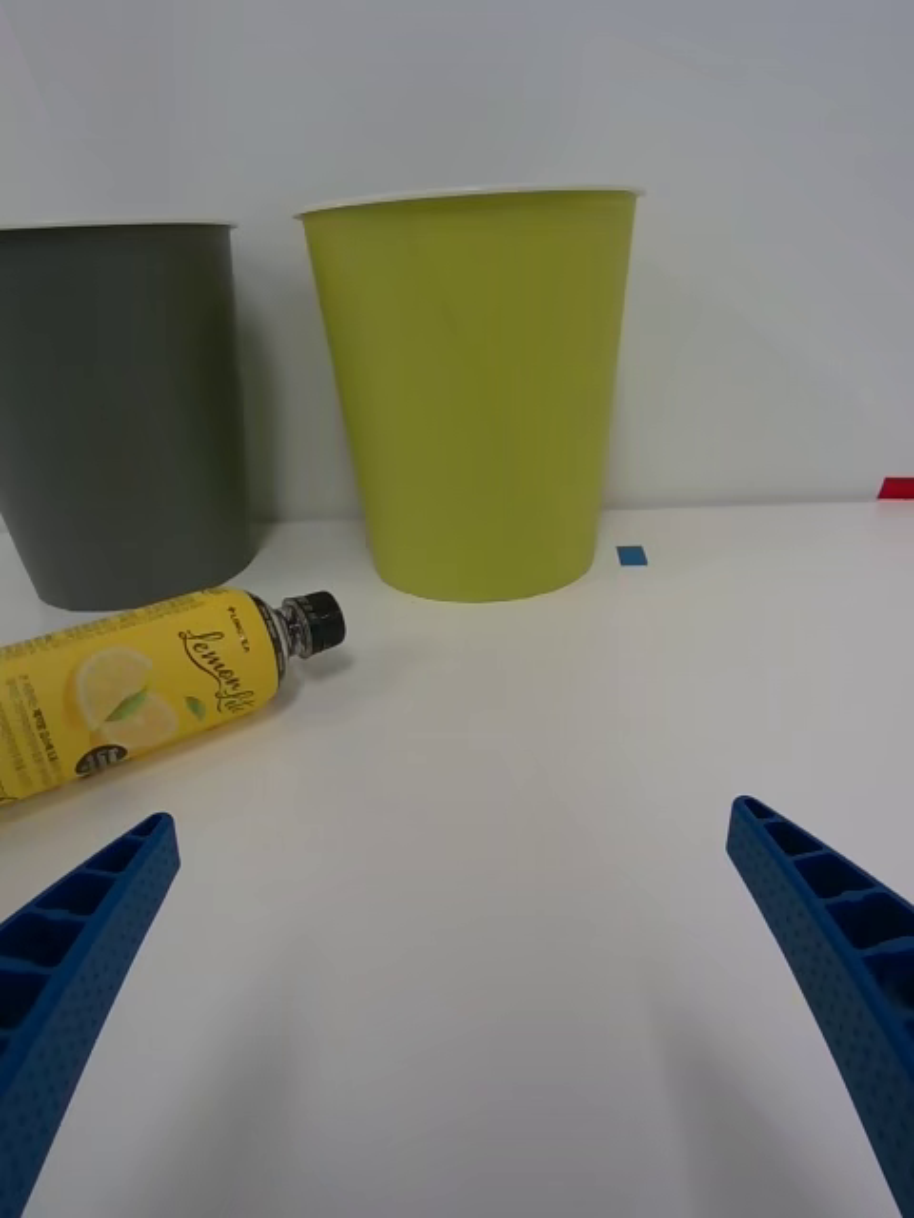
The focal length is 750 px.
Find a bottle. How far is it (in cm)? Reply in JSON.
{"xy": [84, 699], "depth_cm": 30.5}
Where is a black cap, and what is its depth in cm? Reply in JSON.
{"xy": [324, 619], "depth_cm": 38.0}
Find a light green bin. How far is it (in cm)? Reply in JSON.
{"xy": [475, 377], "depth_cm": 40.9}
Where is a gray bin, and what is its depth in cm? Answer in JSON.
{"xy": [122, 438], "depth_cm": 45.6}
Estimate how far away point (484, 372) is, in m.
0.41
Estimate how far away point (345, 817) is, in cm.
30.0
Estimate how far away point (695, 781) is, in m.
0.31
